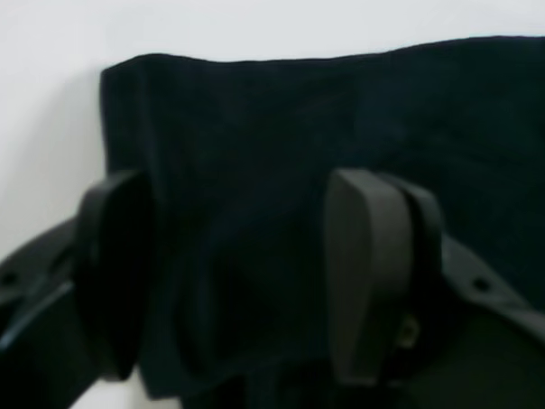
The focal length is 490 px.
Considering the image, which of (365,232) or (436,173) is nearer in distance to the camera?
(365,232)

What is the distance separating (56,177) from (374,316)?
13.2 cm

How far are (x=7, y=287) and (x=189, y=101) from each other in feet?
0.36

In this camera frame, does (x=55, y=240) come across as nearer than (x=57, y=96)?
Yes

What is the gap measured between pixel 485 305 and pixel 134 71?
143mm

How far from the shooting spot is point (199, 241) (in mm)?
154

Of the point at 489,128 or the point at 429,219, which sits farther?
the point at 489,128

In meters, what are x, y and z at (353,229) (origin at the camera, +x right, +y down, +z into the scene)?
(0.016, 0.005, 0.098)

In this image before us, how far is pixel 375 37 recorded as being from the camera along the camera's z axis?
0.651 feet

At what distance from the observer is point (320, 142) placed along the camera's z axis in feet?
0.56

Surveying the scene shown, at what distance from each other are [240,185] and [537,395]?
0.11 metres

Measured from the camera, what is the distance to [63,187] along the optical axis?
0.17 meters

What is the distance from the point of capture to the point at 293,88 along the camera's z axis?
0.591 ft

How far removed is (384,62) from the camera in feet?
0.61

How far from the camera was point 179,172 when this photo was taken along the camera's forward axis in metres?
0.16

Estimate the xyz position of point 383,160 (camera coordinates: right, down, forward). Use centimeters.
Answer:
(3.8, -1.5, 17.2)

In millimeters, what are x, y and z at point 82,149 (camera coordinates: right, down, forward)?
(-69, -20, 177)

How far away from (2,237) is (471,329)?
6.14 inches

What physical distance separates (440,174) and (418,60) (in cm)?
4.5

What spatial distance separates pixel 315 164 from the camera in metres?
0.17

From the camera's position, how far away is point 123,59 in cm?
18.5
